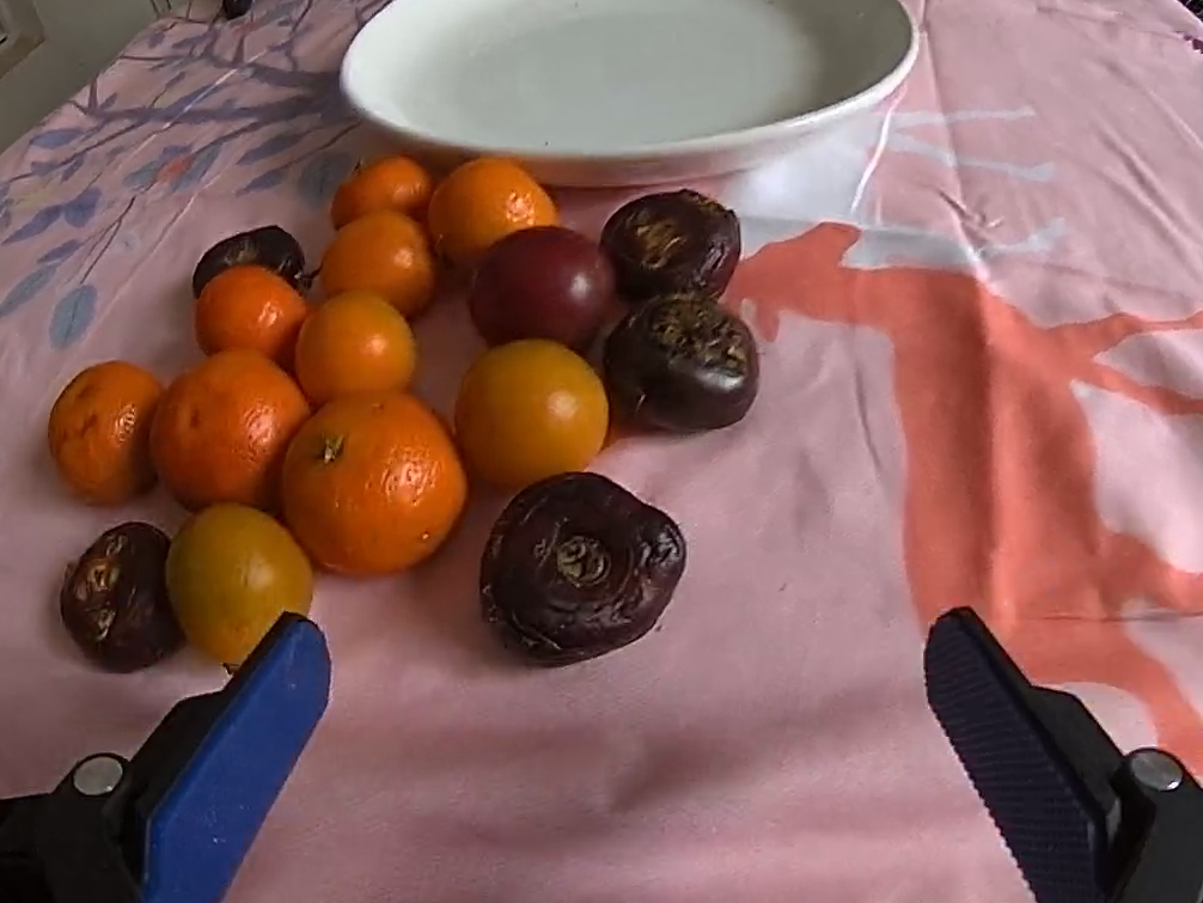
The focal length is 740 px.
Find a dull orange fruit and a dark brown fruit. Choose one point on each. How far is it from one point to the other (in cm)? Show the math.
Dull orange fruit: pixel (99, 420), depth ≈ 16.9 cm
Dark brown fruit: pixel (584, 566), depth ≈ 14.7 cm
Gap in the image plane ≈ 14.4 cm
Depth gap = 16.9 − 14.7 = 2.2 cm
Distance = √(gap in the image plane² + depth gap²) = √(14.4² + 2.2²) = 14.6 cm
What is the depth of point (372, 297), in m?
0.189
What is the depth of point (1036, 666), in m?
0.136
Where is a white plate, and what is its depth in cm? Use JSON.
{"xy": [604, 58], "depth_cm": 31.2}
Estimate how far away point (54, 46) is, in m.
0.926
